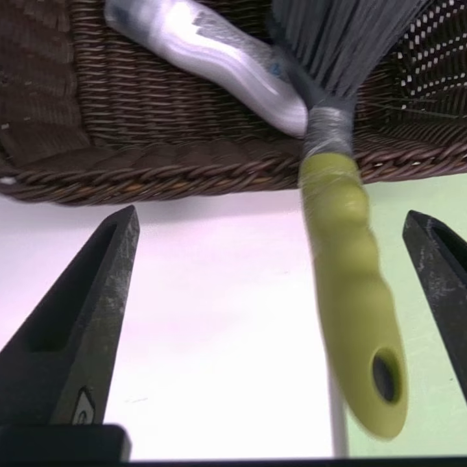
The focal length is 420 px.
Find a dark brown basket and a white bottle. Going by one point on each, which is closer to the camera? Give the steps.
Dark brown basket: at (93, 127), depth ~ 29.0 cm
White bottle: at (173, 26), depth ~ 25.3 cm
Comparison: 25.3 < 29.0
Closer to the camera: white bottle
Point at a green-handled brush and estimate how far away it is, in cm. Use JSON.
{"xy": [335, 34], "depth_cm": 18.9}
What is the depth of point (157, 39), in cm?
25.8
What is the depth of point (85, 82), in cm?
28.9
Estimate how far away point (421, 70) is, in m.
0.28
